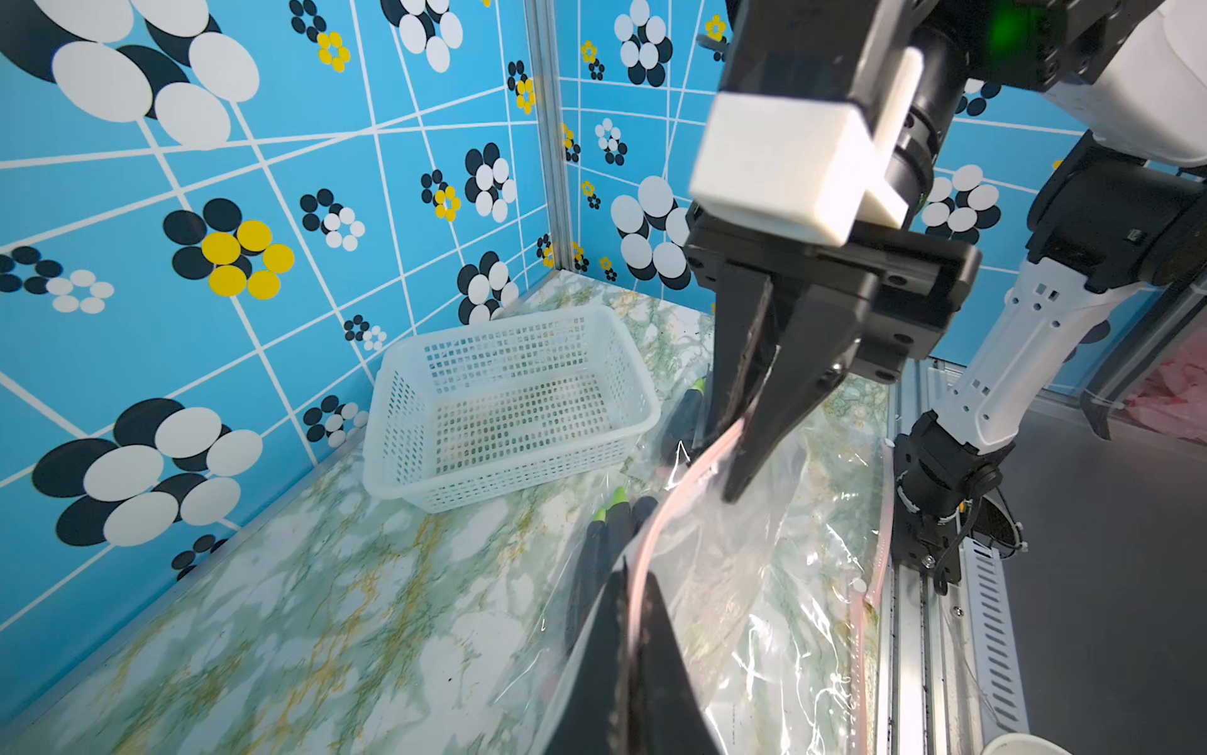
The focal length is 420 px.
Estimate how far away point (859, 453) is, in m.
0.628
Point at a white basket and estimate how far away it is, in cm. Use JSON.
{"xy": [513, 402], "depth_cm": 69.0}
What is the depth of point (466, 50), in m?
0.665
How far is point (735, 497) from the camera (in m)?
0.159
